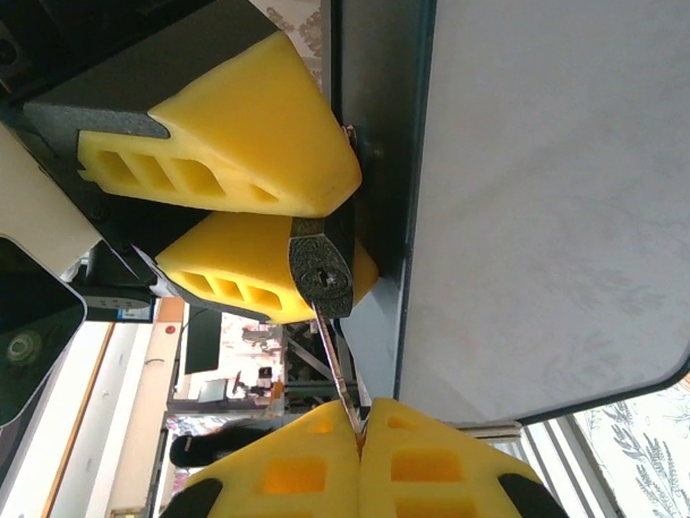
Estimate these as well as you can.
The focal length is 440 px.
[INFO] camera-to-point at (575, 334) distance: 0.133 m
[INFO] camera-nearest of the point at (13, 298) and the point at (382, 399): the point at (382, 399)
[INFO] the point at (395, 255)-to-point at (270, 320) depth gap: 0.031 m
[INFO] the point at (267, 347) range from camera: 4.001 m
[INFO] the point at (197, 405) distance from lens: 3.682 m
